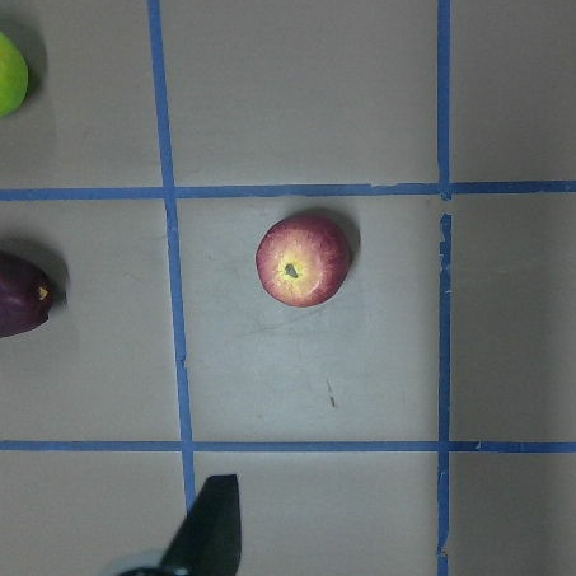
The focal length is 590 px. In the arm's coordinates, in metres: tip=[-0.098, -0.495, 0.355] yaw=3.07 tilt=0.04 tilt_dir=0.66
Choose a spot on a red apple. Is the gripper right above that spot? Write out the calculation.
Red apple: at (303, 254)
Going straight down, the gripper lands at: (397, 281)
Error right in the image ≈ -0.073 m
Error up in the image ≈ 0.032 m
Image right, in the arm's axes = (cos(yaw), sin(yaw)) = (cos(3.07), sin(3.07)) = (-0.997, 0.072)
Image up, in the arm's axes = (-sin(yaw), cos(yaw)) = (-0.072, -0.997)
Move = error right × image right + error up × image up = -0.073 × (-0.997, 0.072) + 0.032 × (-0.072, -0.997) = (0.070, -0.037) m
New position = tip + move = (-0.098, -0.495) + (0.070, -0.037) = (-0.028, -0.532) m
Length of the move = √(0.070² + (-0.037)²) = 0.079 m
Lined up (within 0.02 m)? 0.079 ≥ 0.02, so no
